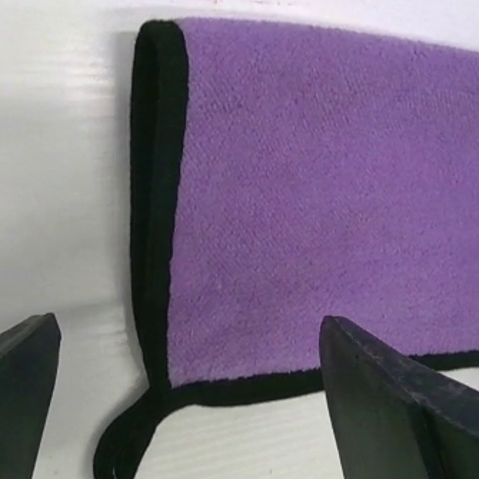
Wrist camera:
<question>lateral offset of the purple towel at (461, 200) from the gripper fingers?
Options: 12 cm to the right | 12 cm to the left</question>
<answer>12 cm to the right</answer>
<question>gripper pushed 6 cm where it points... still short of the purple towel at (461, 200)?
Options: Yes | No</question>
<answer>Yes</answer>
